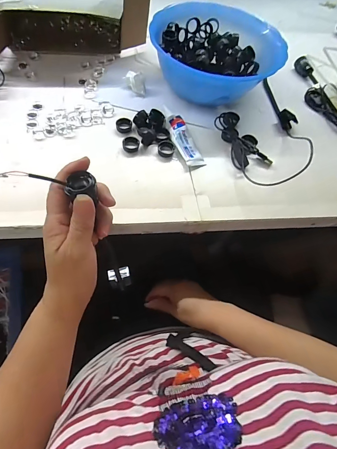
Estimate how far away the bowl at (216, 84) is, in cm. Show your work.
Opposite edges: (153, 45), (287, 46)
True size ≈ 26.0 cm
Size in the image = √((287 - 153)² + (46 - 45)²) = 134 px
Focal length ≈ 280 px
Depth = focal length × true size / size in the image = 280 × 26.0 / 134 = 54.3 cm
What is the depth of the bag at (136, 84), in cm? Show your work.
Opposite edges: (138, 72), (138, 96)
True size ≈ 4.7 cm
Size in the image = 96 - 72 = 24 px
Depth = focal length × true size / size in the image = 280 × 4.7 / 24 = 54.8 cm
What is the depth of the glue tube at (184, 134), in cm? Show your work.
Opposite edges: (165, 105), (196, 167)
True size ≈ 12.1 cm
Size in the image = √((196 - 165)² + (167 - 105)²) = 69 px
Depth = focal length × true size / size in the image = 280 × 12.1 / 69 = 49.1 cm
